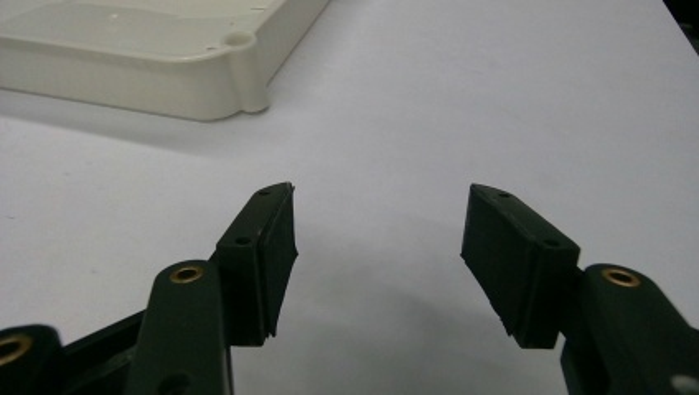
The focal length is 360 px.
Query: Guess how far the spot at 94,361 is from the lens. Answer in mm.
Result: Somewhere near 61 millimeters.
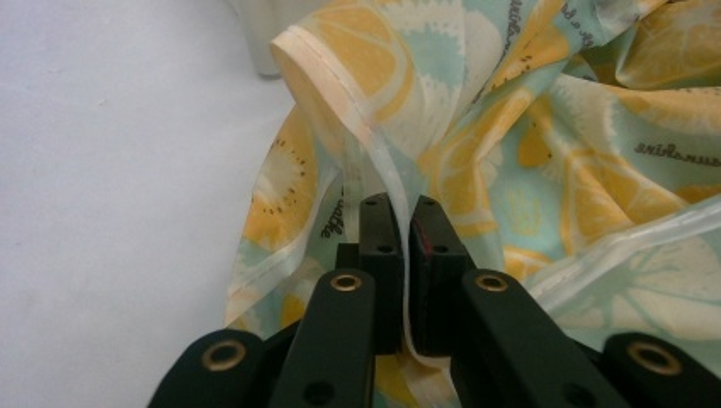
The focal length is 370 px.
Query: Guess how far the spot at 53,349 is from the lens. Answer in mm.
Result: Somewhere near 96 millimeters.
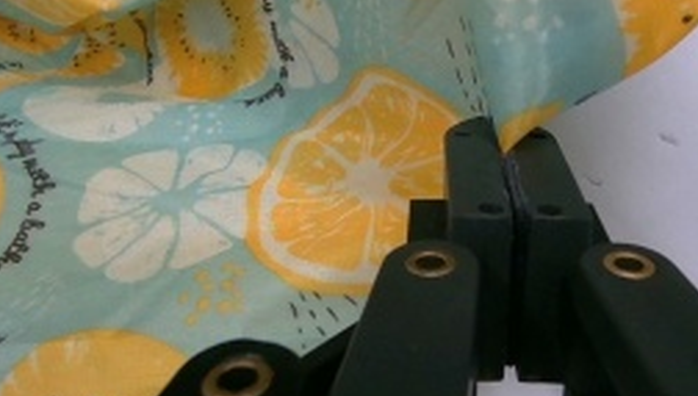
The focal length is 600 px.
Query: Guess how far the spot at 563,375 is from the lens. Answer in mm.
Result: Somewhere near 80 millimeters.
